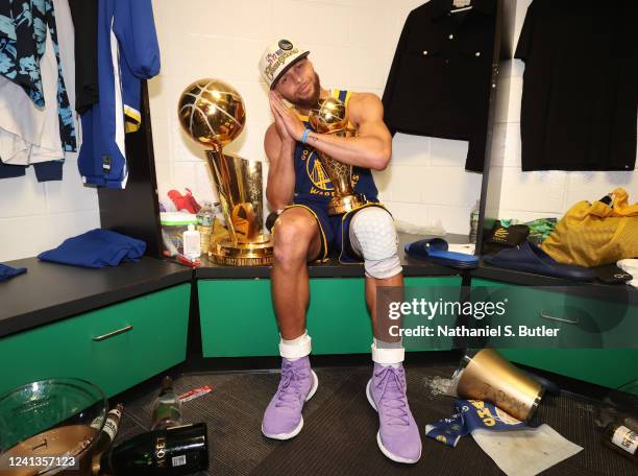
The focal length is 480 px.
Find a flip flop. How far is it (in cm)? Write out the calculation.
Location: (537, 263)
Endpoints: (484, 257), (595, 276)
Size in the image = √((595 - 484)² + (276 - 257)²) = 113 px
Real size ≈ 36.5 cm
Depth = focal length · real size / size in the image = 480 · 36.5 / 113 = 155.0 cm
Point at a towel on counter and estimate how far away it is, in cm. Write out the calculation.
Location: (96, 250)
Endpoints: (38, 255), (145, 245)
Size in the image = √((145 - 38)² + (255 - 245)²) = 107 px
Real size ≈ 36.4 cm
Depth = focal length · real size / size in the image = 480 · 36.4 / 107 = 163.3 cm
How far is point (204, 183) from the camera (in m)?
2.085
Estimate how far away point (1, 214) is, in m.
1.611
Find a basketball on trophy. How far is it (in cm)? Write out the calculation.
Location: (212, 112)
Endpoints: (185, 89), (238, 135)
Size in the image = √((238 - 185)² + (135 - 89)²) = 70 px
Real size ≈ 22.2 cm
Depth = focal length · real size / size in the image = 480 · 22.2 / 70 = 152.2 cm
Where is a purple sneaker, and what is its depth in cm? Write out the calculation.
Location: (394, 414)
Endpoints: (379, 364), (406, 461)
Size in the image = √((406 - 379)² + (461 - 364)²) = 101 px
Real size ≈ 27.3 cm
Depth = focal length · real size / size in the image = 480 · 27.3 / 101 = 129.7 cm
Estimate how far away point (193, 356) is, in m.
1.656
